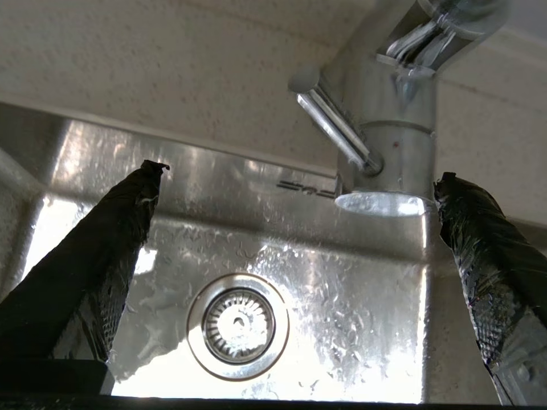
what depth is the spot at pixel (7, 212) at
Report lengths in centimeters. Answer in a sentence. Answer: The depth of the spot at pixel (7, 212) is 32.0 cm.
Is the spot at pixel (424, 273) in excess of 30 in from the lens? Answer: no
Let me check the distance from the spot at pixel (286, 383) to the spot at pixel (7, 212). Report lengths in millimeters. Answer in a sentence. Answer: The 3D distance between the spot at pixel (286, 383) and the spot at pixel (7, 212) comes to 339 mm.
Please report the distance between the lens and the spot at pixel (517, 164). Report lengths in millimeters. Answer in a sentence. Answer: The camera sees the spot at pixel (517, 164) at a depth of 291 mm.
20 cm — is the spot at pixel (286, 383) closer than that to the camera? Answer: no
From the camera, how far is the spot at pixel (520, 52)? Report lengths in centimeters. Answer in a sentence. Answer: The depth of the spot at pixel (520, 52) is 25.5 cm.
